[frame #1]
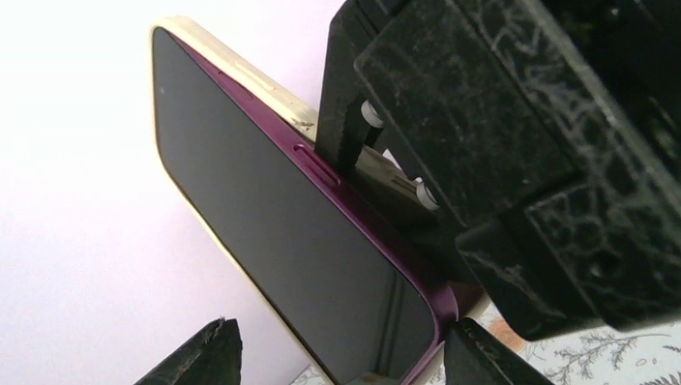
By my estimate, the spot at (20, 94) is 307 millimetres from the camera.
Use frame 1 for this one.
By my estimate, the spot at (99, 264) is 372 millimetres from the camera.
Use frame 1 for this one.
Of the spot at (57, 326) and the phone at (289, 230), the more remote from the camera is the spot at (57, 326).
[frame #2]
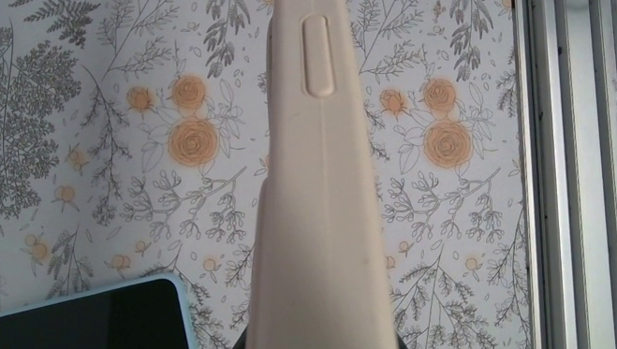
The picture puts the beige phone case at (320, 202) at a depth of 47 millimetres.
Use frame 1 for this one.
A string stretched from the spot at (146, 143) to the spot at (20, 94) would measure 94 millimetres.
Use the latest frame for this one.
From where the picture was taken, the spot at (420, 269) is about 316 millimetres away.
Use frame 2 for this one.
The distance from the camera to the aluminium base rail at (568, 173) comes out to 326 millimetres.
